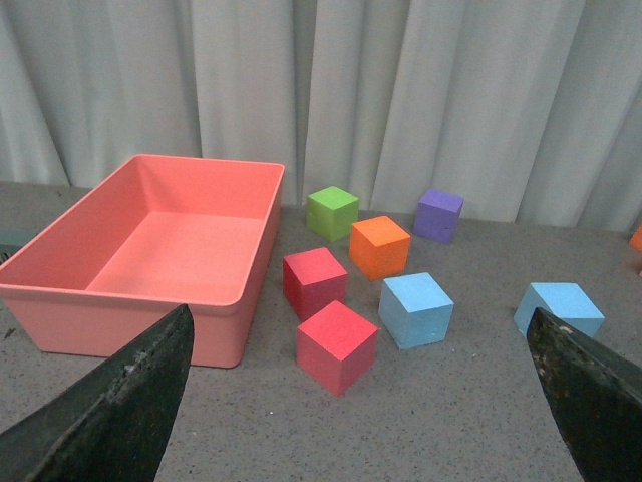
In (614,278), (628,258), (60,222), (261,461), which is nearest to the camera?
(261,461)

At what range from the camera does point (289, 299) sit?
510 mm

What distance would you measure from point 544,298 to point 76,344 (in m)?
0.514

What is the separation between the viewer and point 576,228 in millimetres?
723

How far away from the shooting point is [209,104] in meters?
0.664

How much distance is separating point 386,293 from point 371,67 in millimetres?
369

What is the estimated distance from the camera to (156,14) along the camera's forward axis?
0.591 m

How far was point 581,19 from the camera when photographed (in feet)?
1.869

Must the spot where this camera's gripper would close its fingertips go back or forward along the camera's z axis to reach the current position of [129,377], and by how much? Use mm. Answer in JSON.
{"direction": "back", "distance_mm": 30}

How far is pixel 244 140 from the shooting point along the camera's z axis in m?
0.690

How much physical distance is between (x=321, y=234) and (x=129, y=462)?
1.901 ft

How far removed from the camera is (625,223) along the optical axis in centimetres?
71.6

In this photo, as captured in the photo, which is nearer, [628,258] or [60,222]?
[60,222]

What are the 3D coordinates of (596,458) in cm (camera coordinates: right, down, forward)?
(5.5, 4.2, 7.8)

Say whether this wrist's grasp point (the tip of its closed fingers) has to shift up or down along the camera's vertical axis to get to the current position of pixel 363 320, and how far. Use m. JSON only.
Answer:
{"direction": "down", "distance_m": 0.058}

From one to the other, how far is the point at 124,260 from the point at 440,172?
1.736 ft

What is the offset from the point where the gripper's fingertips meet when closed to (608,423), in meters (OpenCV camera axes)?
(0.044, 0.015, -0.027)

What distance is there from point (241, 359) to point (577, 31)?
651 mm

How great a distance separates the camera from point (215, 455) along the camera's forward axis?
0.346 m

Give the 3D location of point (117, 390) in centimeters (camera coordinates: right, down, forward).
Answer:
(-3.5, 2.5, 6.9)

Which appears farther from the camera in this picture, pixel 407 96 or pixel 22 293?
pixel 407 96

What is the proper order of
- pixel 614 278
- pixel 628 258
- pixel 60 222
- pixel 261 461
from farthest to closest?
pixel 628 258, pixel 614 278, pixel 60 222, pixel 261 461

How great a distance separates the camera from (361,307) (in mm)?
515

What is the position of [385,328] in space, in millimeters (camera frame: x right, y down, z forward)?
(79, 99, 486)

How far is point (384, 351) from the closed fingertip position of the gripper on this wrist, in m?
0.374

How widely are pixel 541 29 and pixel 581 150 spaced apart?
0.693 feet

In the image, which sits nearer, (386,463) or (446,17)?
(386,463)
